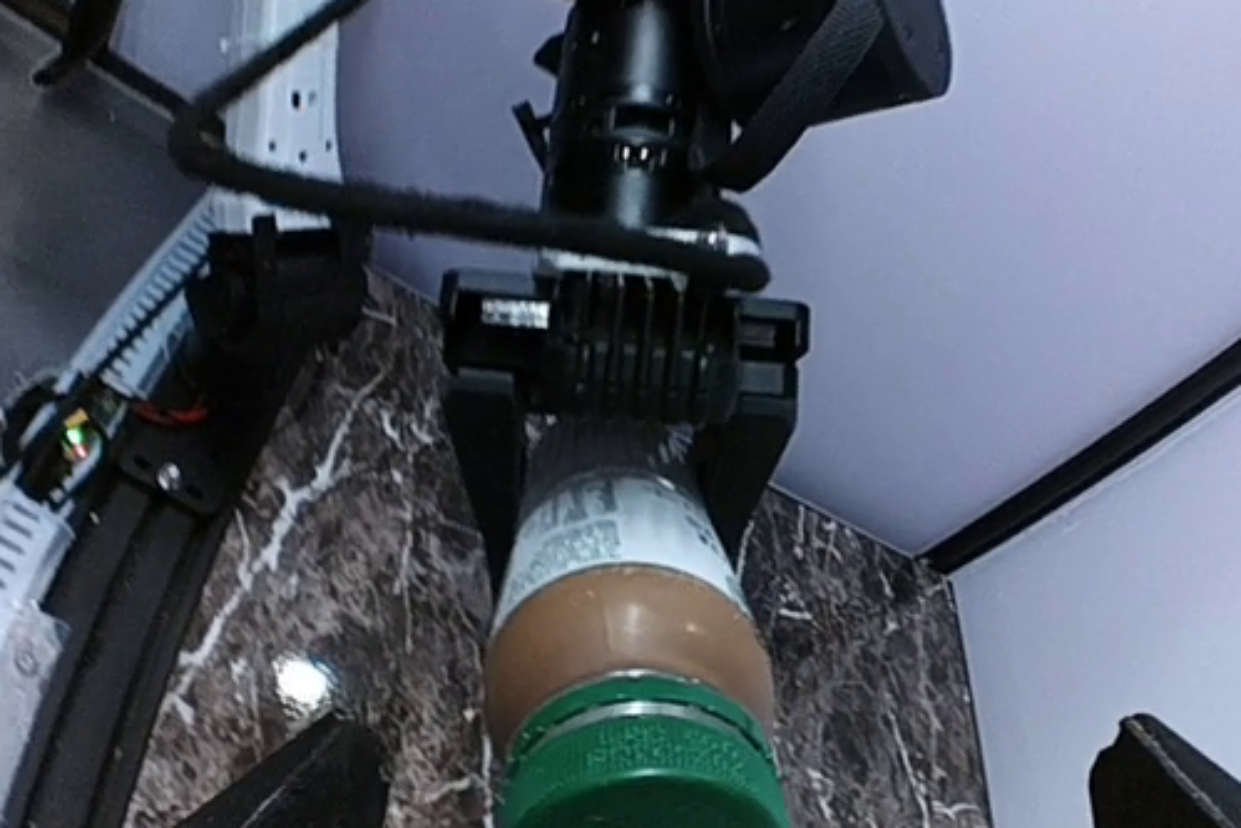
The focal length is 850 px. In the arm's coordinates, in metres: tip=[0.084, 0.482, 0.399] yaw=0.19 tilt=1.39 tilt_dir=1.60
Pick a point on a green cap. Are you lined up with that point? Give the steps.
Green cap: pixel (645, 824)
Where the gripper would land if lowered vertically: (713, 786)
Error right in the image ≈ -0.004 m
Error up in the image ≈ -0.004 m
Image right, in the arm's axes = (cos(yaw), sin(yaw)) = (cos(0.19), sin(0.19)) = (0.982, 0.189)
Image up, in the arm's axes = (-sin(yaw), cos(yaw)) = (-0.189, 0.982)
Move = error right × image right + error up × image up = -0.004 × (0.982, 0.189) + (-0.004) × (-0.189, 0.982) = (-0.003, -0.005) m
Goal = tip + move = (0.084, 0.482) + (-0.003, -0.005) = (0.081, 0.477) m
Length of the move = √((-0.003)² + (-0.005)²) = 0.006 m
Lined up (within 0.02 m)? 0.006 < 0.02, so yes
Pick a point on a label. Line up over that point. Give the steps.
Label: pixel (600, 520)
Where the gripper would land if lowered vertically: (713, 786)
Error right in the image ≈ -0.006 m
Error up in the image ≈ 0.056 m
Image right, in the arm's axes = (cos(yaw), sin(yaw)) = (cos(0.19), sin(0.19)) = (0.982, 0.189)
Image up, in the arm's axes = (-sin(yaw), cos(yaw)) = (-0.189, 0.982)
Move = error right × image right + error up × image up = -0.006 × (0.982, 0.189) + 0.056 × (-0.189, 0.982) = (-0.016, 0.054) m
Goal = tip + move = (0.084, 0.482) + (-0.016, 0.054) = (0.068, 0.536) m
Length of the move = √((-0.016)² + 0.054²) = 0.056 m
Lined up to begin with (within 0.02 m)? 0.056 ≥ 0.02, so no
